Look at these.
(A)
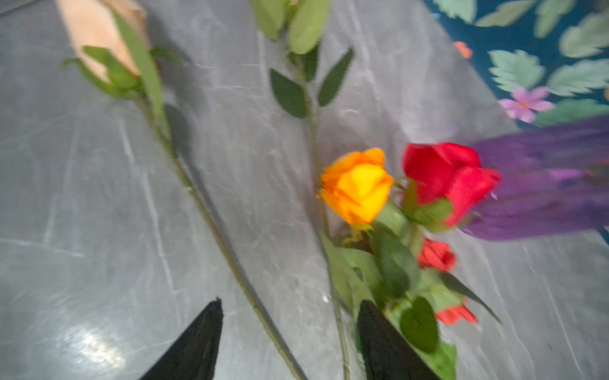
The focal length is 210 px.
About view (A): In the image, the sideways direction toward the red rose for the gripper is right.
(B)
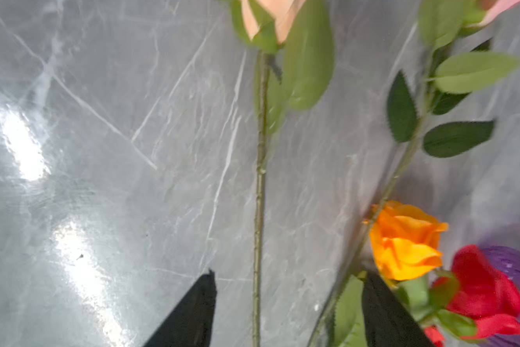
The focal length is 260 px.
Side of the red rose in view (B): right.
